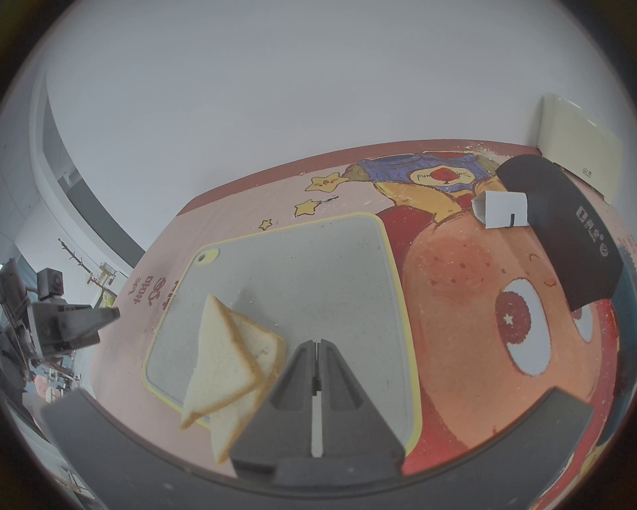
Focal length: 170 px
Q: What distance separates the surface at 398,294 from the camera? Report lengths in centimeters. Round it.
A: 11 centimeters
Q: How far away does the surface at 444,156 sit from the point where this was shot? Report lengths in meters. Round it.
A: 0.23 meters
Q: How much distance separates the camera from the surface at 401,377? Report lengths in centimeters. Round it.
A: 8 centimeters
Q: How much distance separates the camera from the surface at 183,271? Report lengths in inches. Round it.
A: 9 inches
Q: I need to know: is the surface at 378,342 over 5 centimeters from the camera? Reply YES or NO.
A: YES
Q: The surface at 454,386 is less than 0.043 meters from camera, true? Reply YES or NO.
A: NO
